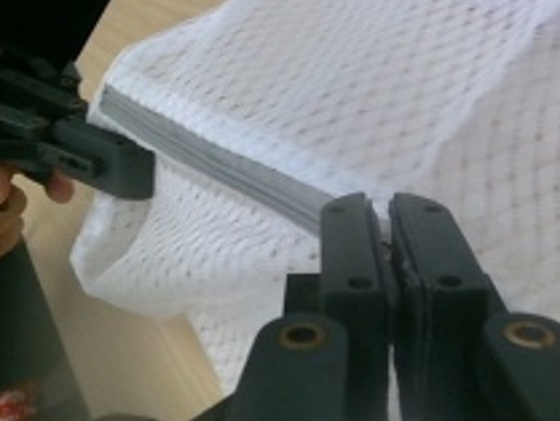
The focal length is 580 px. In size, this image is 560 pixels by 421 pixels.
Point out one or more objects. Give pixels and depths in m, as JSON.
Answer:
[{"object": "grey zipper", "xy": [204, 162], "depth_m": 0.176}]

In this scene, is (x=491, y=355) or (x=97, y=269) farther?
(x=97, y=269)

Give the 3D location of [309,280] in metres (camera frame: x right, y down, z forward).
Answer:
(0.005, 0.011, 0.090)

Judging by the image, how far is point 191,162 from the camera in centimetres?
18.1

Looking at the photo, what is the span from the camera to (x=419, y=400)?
7.8 cm

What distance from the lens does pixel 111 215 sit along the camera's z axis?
0.21 m

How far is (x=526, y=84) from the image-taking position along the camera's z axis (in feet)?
0.54

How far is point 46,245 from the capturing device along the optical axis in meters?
0.41

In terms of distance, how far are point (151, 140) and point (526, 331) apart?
5.79 inches

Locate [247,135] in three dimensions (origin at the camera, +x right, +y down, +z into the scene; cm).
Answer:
(-0.9, -2.1, 16.7)

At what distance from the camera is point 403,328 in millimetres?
82

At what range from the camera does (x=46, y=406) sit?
64.22 inches

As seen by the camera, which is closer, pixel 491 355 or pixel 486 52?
pixel 491 355

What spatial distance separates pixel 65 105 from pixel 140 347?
0.13m

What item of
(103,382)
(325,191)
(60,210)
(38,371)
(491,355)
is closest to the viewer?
(491,355)

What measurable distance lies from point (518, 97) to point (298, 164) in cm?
6.9

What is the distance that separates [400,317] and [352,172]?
66 mm

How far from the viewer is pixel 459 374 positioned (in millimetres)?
75
